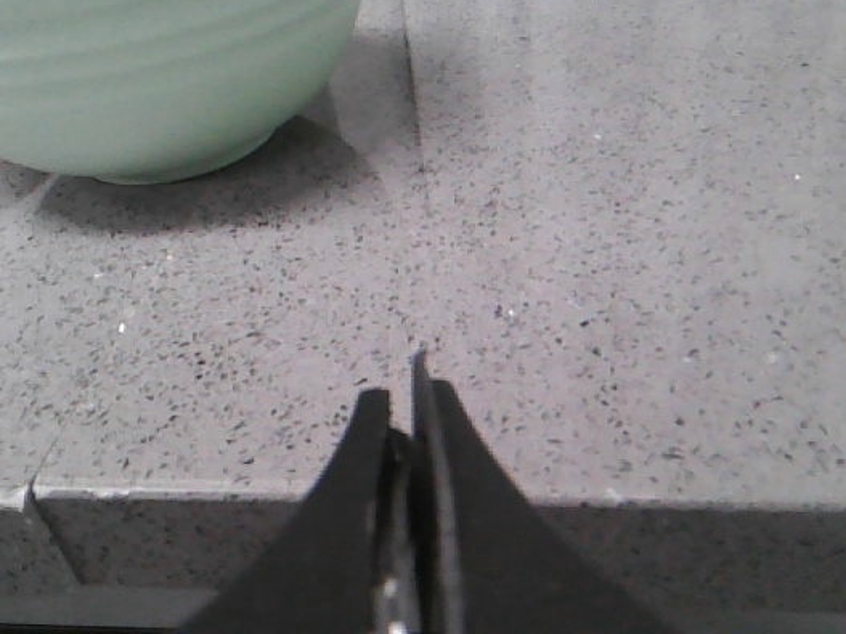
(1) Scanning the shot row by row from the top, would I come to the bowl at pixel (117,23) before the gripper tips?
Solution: Yes
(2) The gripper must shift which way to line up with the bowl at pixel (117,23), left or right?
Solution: Left
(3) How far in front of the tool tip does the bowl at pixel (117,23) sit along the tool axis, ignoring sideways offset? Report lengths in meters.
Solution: 0.134 meters
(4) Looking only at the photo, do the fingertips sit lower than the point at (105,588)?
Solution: No
